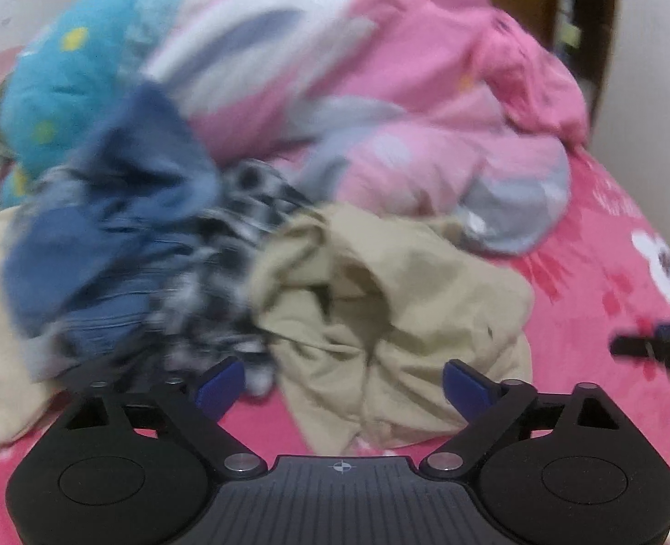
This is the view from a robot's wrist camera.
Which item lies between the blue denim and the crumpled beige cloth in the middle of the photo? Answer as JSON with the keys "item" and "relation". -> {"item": "black and grey plaid cloth", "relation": "between the blue denim and the beige cloth"}
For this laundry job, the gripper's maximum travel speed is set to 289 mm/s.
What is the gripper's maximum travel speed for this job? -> The maximum travel speed is 289 mm/s.
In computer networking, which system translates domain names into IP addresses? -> The Domain Name System (DNS)
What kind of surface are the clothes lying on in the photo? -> A pink floral bedspread
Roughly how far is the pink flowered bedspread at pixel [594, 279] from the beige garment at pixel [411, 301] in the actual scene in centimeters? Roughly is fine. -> roughly 39 centimeters
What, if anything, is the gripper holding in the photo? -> The gripper is not holding anything; its jaws are open.
